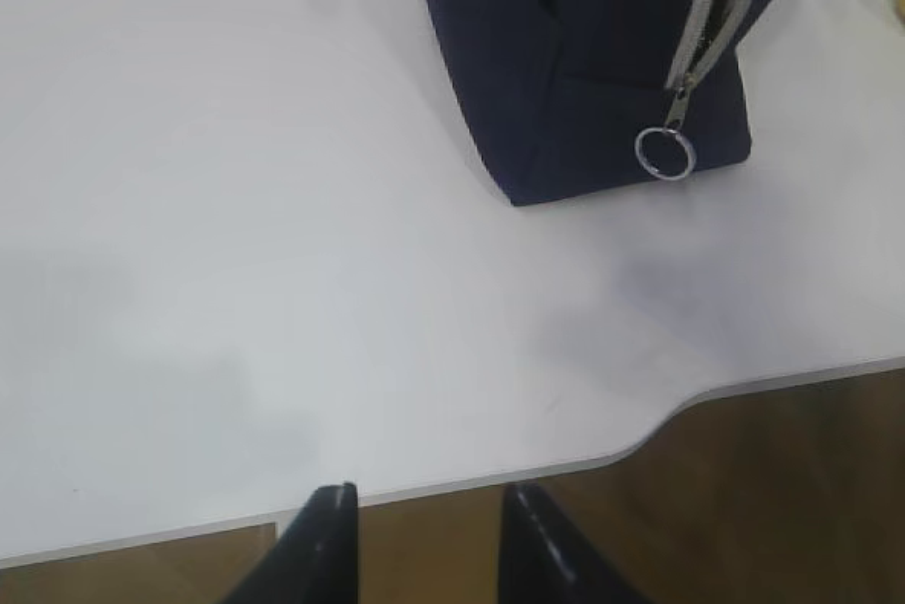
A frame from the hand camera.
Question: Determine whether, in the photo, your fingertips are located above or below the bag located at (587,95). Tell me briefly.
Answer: In the photo, the fingertips are below the bag located at (587,95).

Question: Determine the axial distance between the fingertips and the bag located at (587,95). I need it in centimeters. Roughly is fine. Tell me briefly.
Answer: Close to 27 centimetres.

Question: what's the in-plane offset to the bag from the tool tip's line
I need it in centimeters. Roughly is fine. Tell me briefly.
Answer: Just 7 centimetres to the right and 6 centimetres up.

